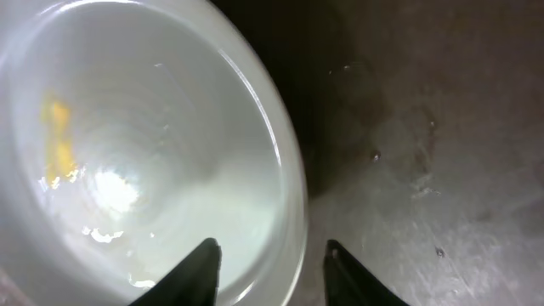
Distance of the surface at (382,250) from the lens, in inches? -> 4.4
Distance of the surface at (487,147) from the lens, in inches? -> 3.7
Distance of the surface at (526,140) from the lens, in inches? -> 3.6
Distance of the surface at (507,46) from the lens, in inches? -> 3.4
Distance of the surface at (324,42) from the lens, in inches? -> 4.0
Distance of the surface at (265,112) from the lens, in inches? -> 4.4
